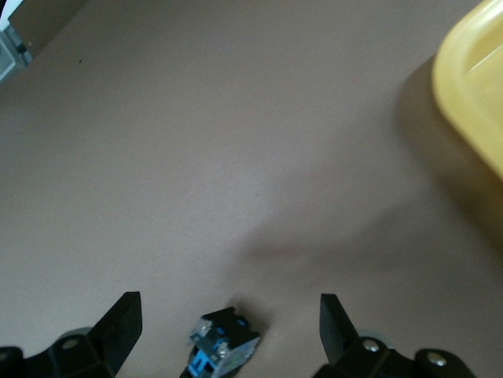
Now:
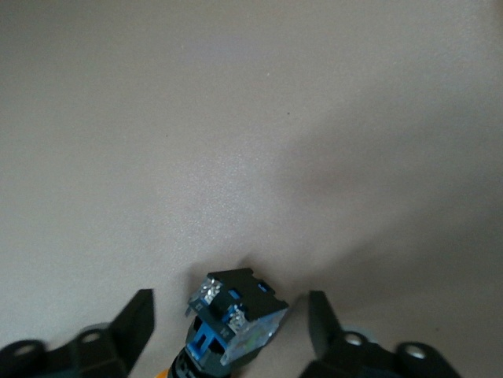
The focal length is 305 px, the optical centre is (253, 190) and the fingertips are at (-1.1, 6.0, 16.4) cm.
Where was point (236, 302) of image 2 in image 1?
[221, 336]
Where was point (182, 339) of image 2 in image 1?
[185, 362]
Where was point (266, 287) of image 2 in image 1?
[244, 321]
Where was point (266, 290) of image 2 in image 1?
[244, 324]
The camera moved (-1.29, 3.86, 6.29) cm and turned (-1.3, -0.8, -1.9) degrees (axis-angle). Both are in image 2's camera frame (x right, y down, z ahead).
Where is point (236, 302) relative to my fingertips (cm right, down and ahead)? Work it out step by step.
Match in image 1: (221, 336)
Lens distortion: small
Without the rotation = (221, 336) rotated by (1.3, 0.8, 1.9) degrees = (221, 326)
Disparity in y = 326 − 302 = 24 px
Pixels from centre = 326 − 190 = 136 px
Depth = (focal length × move down − pixels from centre × move ahead) ÷ disparity = (305 × 3.86 − 136 × 6.29) ÷ 24 = (1177.3 − 855.44) ÷ 24 = 321.86 ÷ 24 = 13.4 cm
Right of the camera = (x − centre x) × depth ÷ focal length = (236 − 253) × 13.4 ÷ 305 = -0.7 cm
Down from the camera = (y − centre y) × depth ÷ focal length = (302 − 190) × 13.4 ÷ 305 = 4.9 cm
From the fingertips = (right, down, depth) − fingertips = (-0.7, 4.9, 13.4) − (-1.1, 6.0, 16.4) = (0.4, -1.1, -3.0) cm
Between the fingers? maybe
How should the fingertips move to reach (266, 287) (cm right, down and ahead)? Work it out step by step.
Match in image 1: (244, 321)
Lens distortion: small
Without the rotation = (244, 321) rotated by (1.3, 0.8, 1.9) degrees = (244, 313)
Disparity in y = 313 − 287 = 26 px
Pixels from centre = 313 − 190 = 123 px
Depth = (focal length × move down − pixels from centre × move ahead) ÷ disparity = (305 × 3.86 − 123 × 6.29) ÷ 26 = (1177.3 − 773.67) ÷ 26 = 403.63 ÷ 26 = 15.5 cm
Right of the camera = (x − centre x) × depth ÷ focal length = (266 − 253) × 15.5 ÷ 305 = 0.7 cm
Down from the camera = (y − centre y) × depth ÷ focal length = (287 − 190) × 15.5 ÷ 305 = 4.9 cm
From the fingertips = (right, down, depth) − fingertips = (0.7, 4.9, 15.5) − (-1.1, 6.0, 16.4) = (1.8, -1.1, -0.9) cm
Between the fingers? maybe
